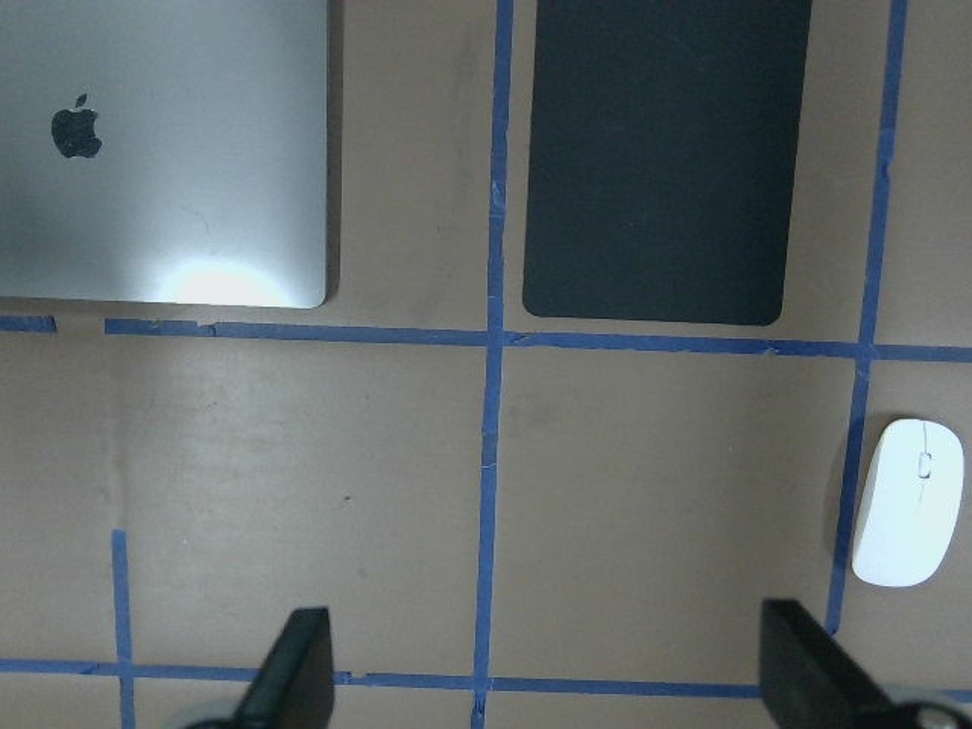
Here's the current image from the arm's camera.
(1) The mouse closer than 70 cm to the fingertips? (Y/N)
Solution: Y
